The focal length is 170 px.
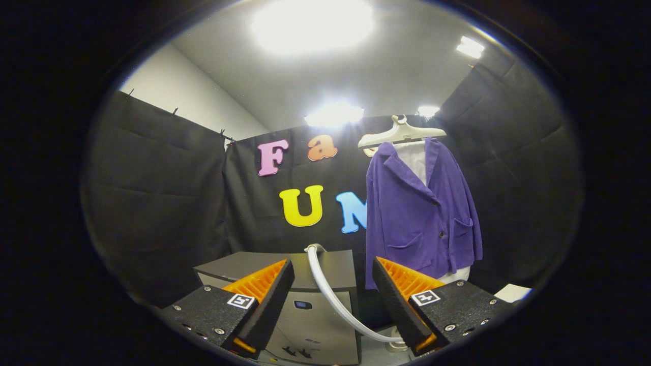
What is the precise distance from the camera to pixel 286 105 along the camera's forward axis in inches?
92.15

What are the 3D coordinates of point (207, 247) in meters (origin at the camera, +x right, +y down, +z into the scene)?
(-0.836, 0.450, 0.837)

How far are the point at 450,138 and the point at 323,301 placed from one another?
136.5cm

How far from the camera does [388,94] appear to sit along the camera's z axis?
240.3cm

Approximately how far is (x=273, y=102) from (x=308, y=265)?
8.586ft

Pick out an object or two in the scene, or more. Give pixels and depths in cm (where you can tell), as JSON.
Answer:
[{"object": "pale hanger", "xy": [402, 133]}, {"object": "purple jacket", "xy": [422, 209], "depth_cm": 48.7}]

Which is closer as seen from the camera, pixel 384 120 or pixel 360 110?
pixel 384 120

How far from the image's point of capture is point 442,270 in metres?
0.39

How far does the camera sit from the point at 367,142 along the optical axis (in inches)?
23.72

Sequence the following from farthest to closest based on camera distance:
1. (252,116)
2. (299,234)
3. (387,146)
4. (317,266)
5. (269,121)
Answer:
(269,121) → (252,116) → (299,234) → (387,146) → (317,266)

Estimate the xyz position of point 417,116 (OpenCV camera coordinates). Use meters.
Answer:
(0.755, -0.737, 1.175)

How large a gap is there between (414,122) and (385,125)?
0.862 ft

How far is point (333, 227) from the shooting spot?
1085 millimetres

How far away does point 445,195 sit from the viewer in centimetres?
46.1

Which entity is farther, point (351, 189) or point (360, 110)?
point (360, 110)

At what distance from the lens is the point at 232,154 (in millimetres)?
1240

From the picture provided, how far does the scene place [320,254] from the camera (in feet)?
1.97

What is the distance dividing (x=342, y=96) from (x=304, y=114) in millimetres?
777
